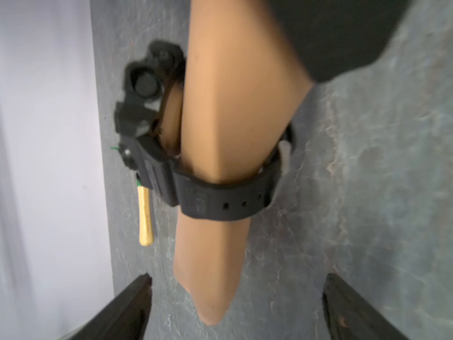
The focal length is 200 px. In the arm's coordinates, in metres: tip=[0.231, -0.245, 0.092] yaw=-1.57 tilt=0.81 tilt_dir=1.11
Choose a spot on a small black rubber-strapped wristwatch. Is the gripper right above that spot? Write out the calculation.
Small black rubber-strapped wristwatch: at (208, 197)
Spot straight below the gripper: (242, 278)
Error right in the image ≈ 0.009 m (measured parallel to the ground, though from here the point appears left of the landing spot)
Error up in the image ≈ 0.047 m
Image right, in the arm's axes = (cos(yaw), sin(yaw)) = (cos(-1.57), sin(-1.57)) = (0.001, -1.000)
Image up, in the arm's axes = (-sin(yaw), cos(yaw)) = (1.000, 0.001)
Move = error right × image right + error up × image up = 0.009 × (0.001, -1.000) + 0.047 × (1.000, 0.001) = (0.047, -0.009) m
Goal = tip + move = (0.231, -0.245) + (0.047, -0.009) = (0.278, -0.254) m
Length of the move = √(0.047² + (-0.009)²) = 0.048 m
Lined up (within 0.02 m)? 0.048 ≥ 0.02, so no
